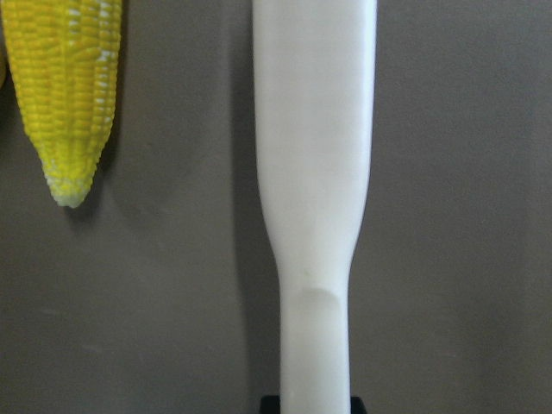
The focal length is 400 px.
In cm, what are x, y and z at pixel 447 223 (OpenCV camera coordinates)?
(9.4, 1.0, 22.0)

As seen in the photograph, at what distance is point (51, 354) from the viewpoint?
245 mm

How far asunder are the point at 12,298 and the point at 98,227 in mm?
73

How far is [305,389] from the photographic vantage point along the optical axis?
0.121 metres

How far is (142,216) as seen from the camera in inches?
8.93

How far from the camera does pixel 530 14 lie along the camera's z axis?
19.9 centimetres

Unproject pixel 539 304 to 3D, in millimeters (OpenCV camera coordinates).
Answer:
(149, 57, 226)

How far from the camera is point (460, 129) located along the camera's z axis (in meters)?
0.211

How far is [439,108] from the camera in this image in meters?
0.209

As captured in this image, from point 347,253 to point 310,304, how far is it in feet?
0.064

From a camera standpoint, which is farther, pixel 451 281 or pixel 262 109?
pixel 451 281

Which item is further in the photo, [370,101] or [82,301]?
[82,301]

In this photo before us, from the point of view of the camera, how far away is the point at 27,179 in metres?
0.225

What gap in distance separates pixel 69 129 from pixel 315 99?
0.126 meters

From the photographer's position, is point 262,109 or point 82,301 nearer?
point 262,109

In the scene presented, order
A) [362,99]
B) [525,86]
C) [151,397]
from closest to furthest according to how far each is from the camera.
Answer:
[362,99] < [525,86] < [151,397]

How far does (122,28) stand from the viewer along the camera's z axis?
0.685ft

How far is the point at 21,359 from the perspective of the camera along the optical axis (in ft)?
0.810

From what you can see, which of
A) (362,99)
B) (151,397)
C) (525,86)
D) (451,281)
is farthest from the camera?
(151,397)

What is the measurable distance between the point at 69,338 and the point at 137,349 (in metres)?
0.042

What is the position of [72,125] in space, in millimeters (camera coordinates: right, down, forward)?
(-95, -37, 185)

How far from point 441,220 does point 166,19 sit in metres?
0.182

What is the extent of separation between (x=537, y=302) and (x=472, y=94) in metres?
0.124
